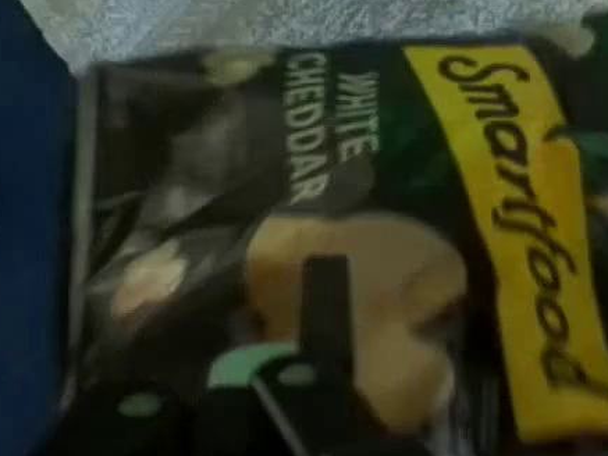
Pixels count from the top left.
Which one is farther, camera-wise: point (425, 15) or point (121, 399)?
point (425, 15)

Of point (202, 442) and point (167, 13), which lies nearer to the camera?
point (202, 442)

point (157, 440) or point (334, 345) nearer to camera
point (157, 440)

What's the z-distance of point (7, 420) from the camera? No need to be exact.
35 centimeters

